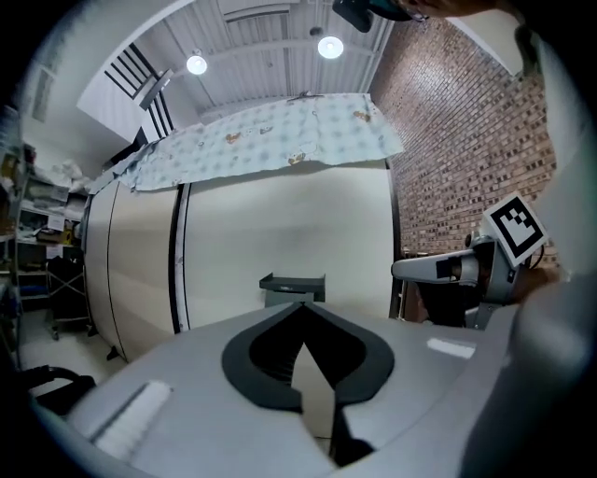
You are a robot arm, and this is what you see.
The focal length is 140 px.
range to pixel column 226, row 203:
53 centimetres
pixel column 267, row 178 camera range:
50 centimetres
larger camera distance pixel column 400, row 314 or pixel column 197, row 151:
pixel column 197, row 151
